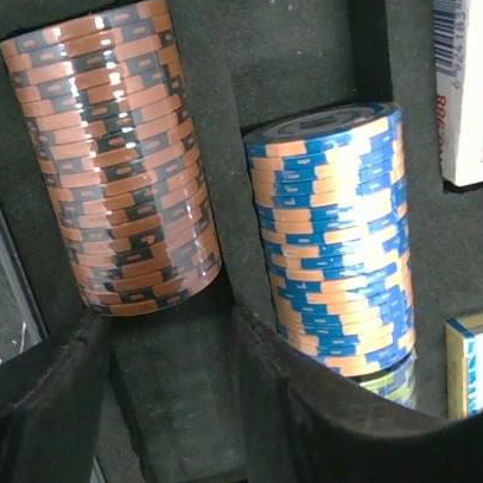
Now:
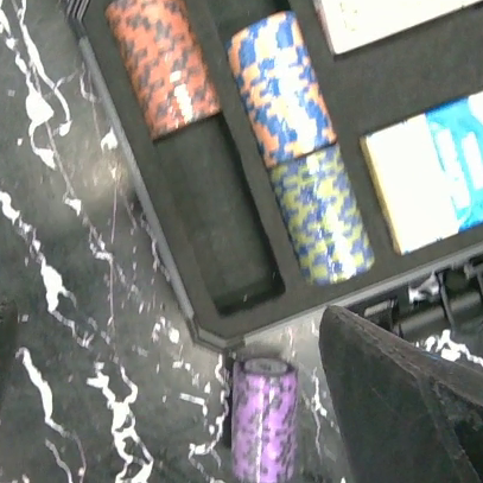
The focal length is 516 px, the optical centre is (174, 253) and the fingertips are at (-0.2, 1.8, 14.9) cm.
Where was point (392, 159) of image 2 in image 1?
out of view
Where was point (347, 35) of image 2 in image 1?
[482, 161]
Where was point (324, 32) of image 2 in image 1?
[442, 140]
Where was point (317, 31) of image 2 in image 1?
[430, 139]
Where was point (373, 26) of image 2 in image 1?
out of view
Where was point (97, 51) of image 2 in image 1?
out of view
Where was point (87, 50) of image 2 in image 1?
out of view
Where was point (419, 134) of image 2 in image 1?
out of view
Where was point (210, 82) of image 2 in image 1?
[207, 221]
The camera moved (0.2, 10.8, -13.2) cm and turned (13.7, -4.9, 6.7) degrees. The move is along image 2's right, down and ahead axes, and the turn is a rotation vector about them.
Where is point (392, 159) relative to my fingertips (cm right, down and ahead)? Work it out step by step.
In image 1: out of view, so can't triangulate
Estimated depth ≈ 26.6 cm
Right of the camera = (x - centre x) · depth / focal length = (392 - 174) · 26.6 / 516 = 11.2 cm
Down from the camera = (y - centre y) · depth / focal length = (159 - 253) · 26.6 / 516 = -4.8 cm
Offset = (right, down, depth) - fingertips = (11.2, -4.8, 26.6) - (-0.2, 1.8, 14.9) = (11.4, -6.6, 11.7) cm
Between the fingers? no
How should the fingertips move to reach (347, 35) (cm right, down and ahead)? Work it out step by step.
In image 1: (482, 161)
Lens distortion: small
Without the rotation = (482, 161) rotated by (-13.7, 4.9, -6.7) degrees = (531, 245)
Disparity in y = 245 - 35 = 210 px
Pixels from centre = 245 - 253 = -8 px
Depth = (focal length · move down - pixels from centre · move ahead) / disparity = (516 · 10.8 - (-8) · (-13.2)) / 210 = (5572.8 - 105.6) / 210 = 5467.2 / 210 = 26.0 cm
Right of the camera = (x - centre x) · depth / focal length = (347 - 174) · 26.0 / 516 = 8.7 cm
Down from the camera = (y - centre y) · depth / focal length = (35 - 253) · 26.0 / 516 = -11.0 cm
Offset = (right, down, depth) - fingertips = (8.7, -11.0, 26.0) - (-0.2, 1.8, 14.9) = (8.9, -12.8, 11.1) cm
Between the fingers? no
